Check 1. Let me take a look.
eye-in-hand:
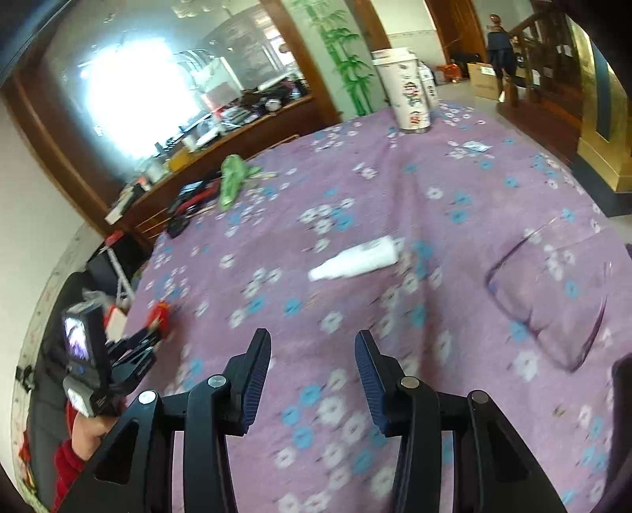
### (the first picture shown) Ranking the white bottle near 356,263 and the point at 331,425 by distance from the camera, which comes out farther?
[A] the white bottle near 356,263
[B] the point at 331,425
A

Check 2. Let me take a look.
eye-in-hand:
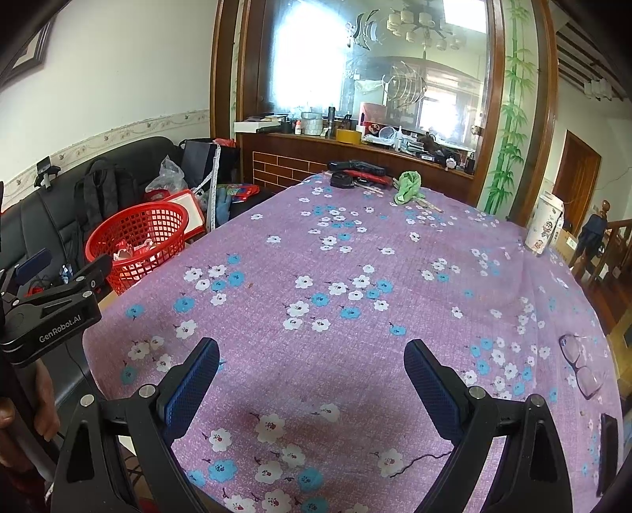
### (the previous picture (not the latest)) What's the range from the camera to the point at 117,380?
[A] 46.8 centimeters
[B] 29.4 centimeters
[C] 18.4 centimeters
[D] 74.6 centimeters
C

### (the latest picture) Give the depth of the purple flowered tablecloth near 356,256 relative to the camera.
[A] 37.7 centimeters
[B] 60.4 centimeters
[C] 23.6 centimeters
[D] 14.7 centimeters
A

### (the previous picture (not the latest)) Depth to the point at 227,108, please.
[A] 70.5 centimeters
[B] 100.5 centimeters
A

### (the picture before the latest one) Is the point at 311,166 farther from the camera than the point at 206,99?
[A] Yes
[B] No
B

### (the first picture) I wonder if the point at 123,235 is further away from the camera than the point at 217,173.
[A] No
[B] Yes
B

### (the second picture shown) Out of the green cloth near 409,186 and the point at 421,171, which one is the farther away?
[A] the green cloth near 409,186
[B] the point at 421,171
B

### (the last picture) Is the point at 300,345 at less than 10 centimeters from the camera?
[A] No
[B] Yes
A

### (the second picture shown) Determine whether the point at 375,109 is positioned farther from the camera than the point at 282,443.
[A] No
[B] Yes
B

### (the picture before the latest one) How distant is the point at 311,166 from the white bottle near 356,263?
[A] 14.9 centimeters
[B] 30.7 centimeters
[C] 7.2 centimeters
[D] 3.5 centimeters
B

